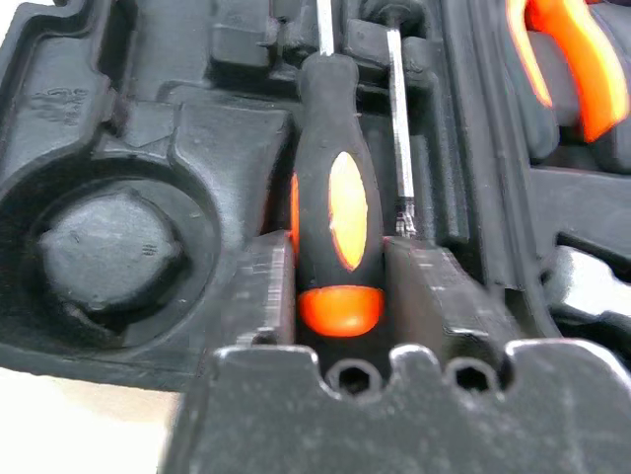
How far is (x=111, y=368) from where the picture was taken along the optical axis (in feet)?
0.28

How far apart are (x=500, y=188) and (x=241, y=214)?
0.264 ft

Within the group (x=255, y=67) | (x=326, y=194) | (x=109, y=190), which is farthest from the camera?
(x=255, y=67)

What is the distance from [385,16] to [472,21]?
34mm

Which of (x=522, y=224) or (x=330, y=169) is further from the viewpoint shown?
(x=522, y=224)

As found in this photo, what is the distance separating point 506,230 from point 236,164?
0.08 metres

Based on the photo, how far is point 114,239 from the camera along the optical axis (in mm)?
103

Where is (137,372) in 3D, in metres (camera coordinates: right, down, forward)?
(-0.038, 0.031, 0.085)

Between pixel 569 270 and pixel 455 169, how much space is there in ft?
0.15

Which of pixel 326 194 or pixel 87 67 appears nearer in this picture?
pixel 326 194

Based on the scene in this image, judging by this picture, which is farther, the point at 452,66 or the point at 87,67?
the point at 452,66

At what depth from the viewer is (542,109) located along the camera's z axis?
0.14 meters

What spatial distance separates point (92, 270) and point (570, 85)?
184 millimetres

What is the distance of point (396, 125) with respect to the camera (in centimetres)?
13.2

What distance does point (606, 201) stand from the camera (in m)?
0.13

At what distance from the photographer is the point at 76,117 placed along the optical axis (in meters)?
0.11

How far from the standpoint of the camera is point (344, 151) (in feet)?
0.30

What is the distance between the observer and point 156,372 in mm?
86

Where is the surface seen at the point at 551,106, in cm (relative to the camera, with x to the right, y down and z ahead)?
(9.4, -4.9, 15.2)

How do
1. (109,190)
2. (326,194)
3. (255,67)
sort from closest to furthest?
(326,194) → (109,190) → (255,67)

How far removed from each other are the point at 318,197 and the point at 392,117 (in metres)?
0.07

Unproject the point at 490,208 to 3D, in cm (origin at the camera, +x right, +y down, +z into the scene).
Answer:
(5.4, -0.7, 11.7)

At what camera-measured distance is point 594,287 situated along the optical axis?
11.9 cm
